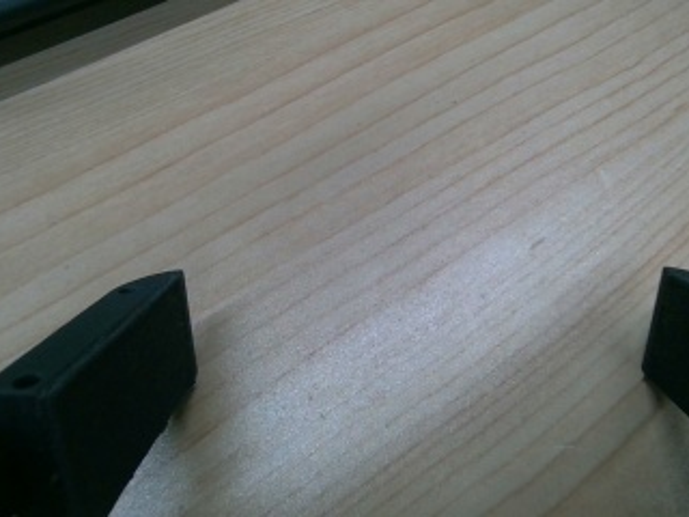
(1) Give me the range from the camera to the surface at (543, 474).
1: 38cm
2: 9cm
3: 19cm
4: 5cm
Solution: 2
(2) If I'm looking through this camera, how far away is the surface at (270, 235)?
1: 12cm
2: 22cm
3: 71cm
4: 39cm
Solution: 1
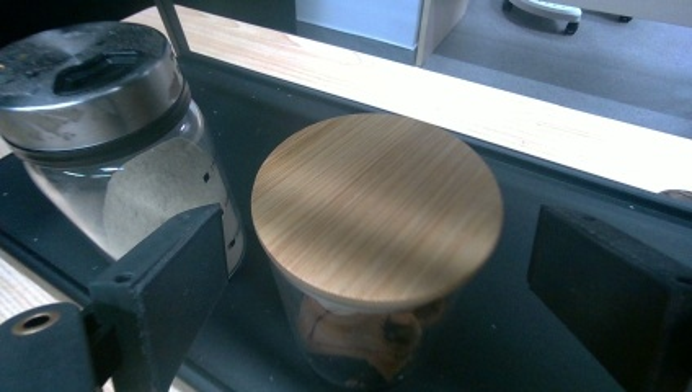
(3) Give me the range from the camera to the surface at (426, 82).
1: 30cm
2: 9cm
3: 16cm
Solution: 1
(4) If I'm looking through this camera, how far away is the surface at (575, 85)?
1: 224cm
2: 151cm
Solution: 2
